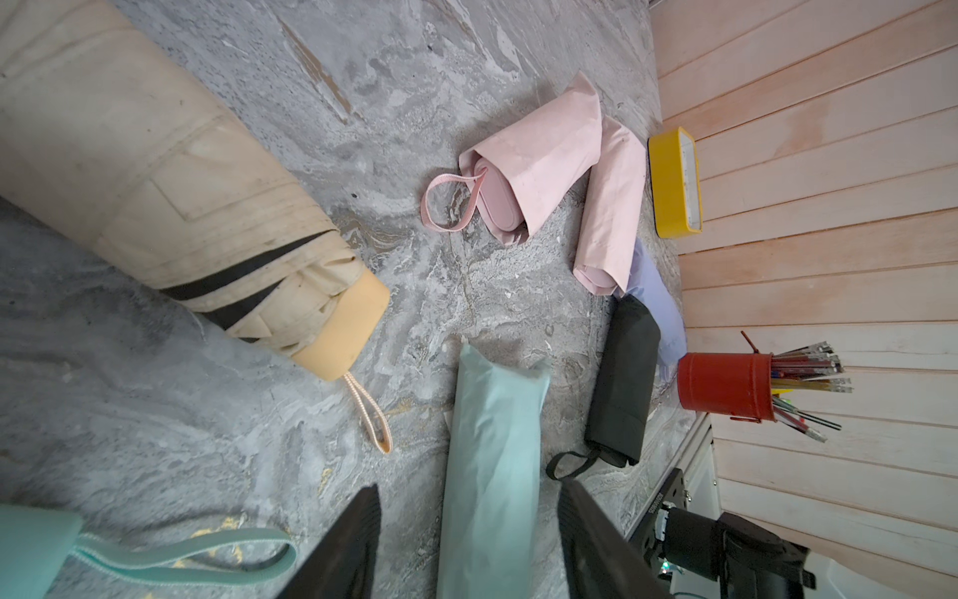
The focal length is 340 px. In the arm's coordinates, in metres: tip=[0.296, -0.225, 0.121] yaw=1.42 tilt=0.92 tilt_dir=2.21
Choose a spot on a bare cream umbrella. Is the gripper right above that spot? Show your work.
Bare cream umbrella: at (182, 182)
Going straight down, the gripper lands at: (330, 434)
Offset right in the image: about -0.067 m
Offset up in the image: about 0.088 m
Image right, in the arm's axes = (cos(yaw), sin(yaw)) = (cos(1.42), sin(1.42)) = (0.150, 0.989)
Image up, in the arm's axes = (-sin(yaw), cos(yaw)) = (-0.989, 0.150)
Move = offset right * image right + offset up * image up = -0.067 * (0.150, 0.989) + 0.088 * (-0.989, 0.150) = (-0.097, -0.053) m
New position = tip + move = (0.296, -0.225) + (-0.097, -0.053) = (0.199, -0.278) m
Length of the move = sqrt((-0.097)^2 + (-0.053)^2) = 0.111 m
Lined up (within 0.02 m)? 0.111 >= 0.02, so no
